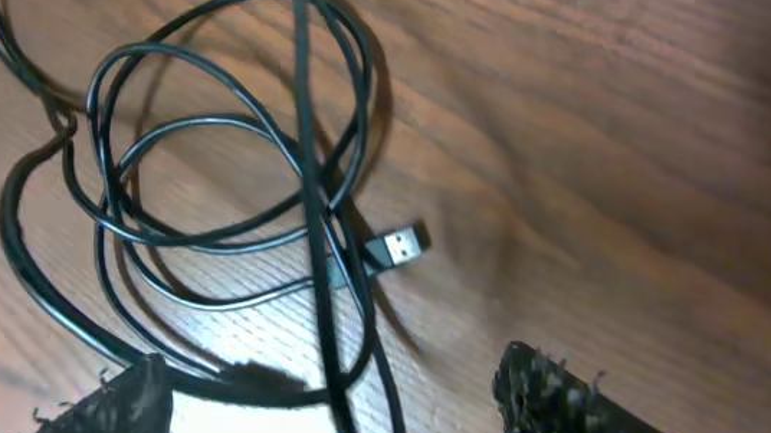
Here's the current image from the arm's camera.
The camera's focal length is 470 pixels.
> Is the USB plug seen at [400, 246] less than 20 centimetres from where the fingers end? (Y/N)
Y
